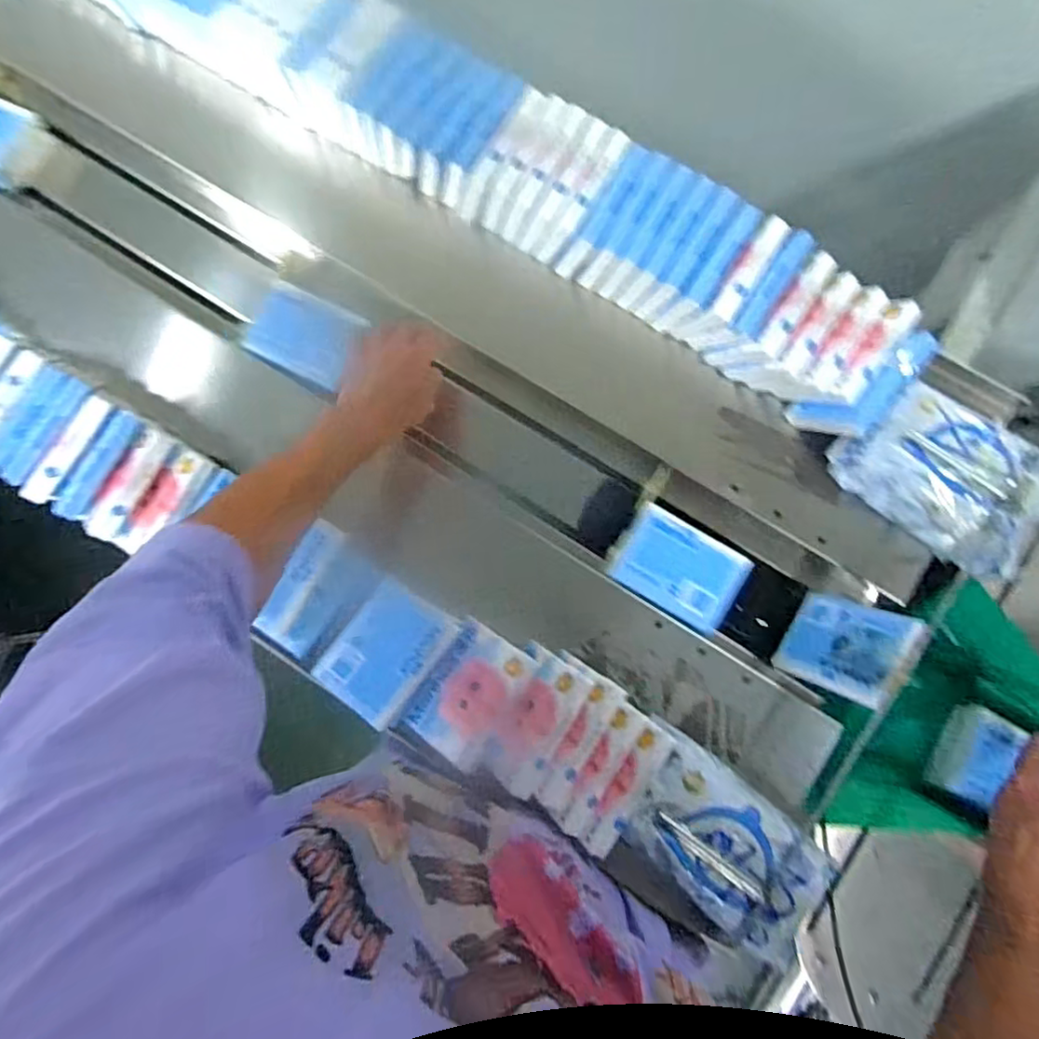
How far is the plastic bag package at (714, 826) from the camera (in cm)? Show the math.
Edges: (652, 720), (831, 872)
Actual size ≈ 19.7 cm
Size in pixels = sqrt((831 - 652)^2 + (872 - 720)^2) = 235 px
Focal length ≈ 640 px
Distance from the camera = focal length * actual size / size in pixels = 640 * 19.7 / 235 = 53.7 cm
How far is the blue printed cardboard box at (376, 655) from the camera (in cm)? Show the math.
Edges: (424, 600), (344, 705)
Actual size ≈ 12.6 cm
Size in pixels = sqrt((424 - 344)^2 + (705 - 600)^2) = 132 px
Distance from the camera = focal length * actual size / size in pixels = 640 * 12.6 / 132 = 61.1 cm
